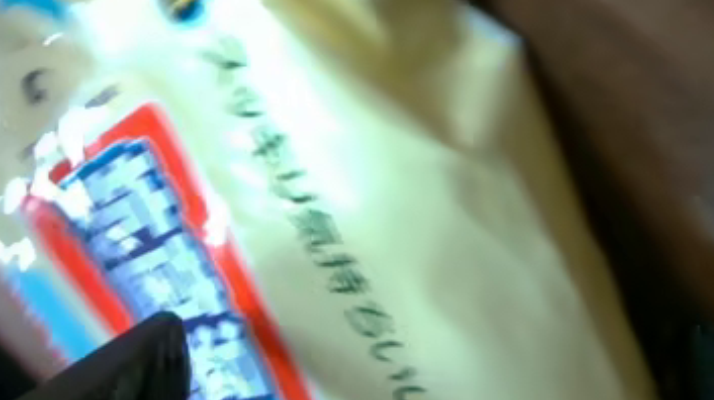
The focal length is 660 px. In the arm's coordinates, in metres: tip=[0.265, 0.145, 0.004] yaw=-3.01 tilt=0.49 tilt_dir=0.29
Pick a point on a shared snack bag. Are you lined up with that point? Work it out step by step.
Shared snack bag: at (223, 118)
Where the gripper would land: (433, 346)
Gap right in the image ≈ -0.023 m
Gap up in the image ≈ 0.037 m
Image right, in the arm's axes = (cos(yaw), sin(yaw)) = (cos(-3.01), sin(-3.01)) = (-0.991, -0.131)
Image up, in the arm's axes = (-sin(yaw), cos(yaw)) = (0.131, -0.991)
Move = gap right × image right + gap up × image up = -0.023 × (-0.991, -0.131) + 0.037 × (0.131, -0.991) = (0.028, -0.034) m
New position = tip + move = (0.265, 0.145) + (0.028, -0.034) = (0.293, 0.111) m
Distance to move = √(0.028² + (-0.034)²) = 0.044 m
Lined up (within 0.02 m)? 0.044 ≥ 0.02, so no
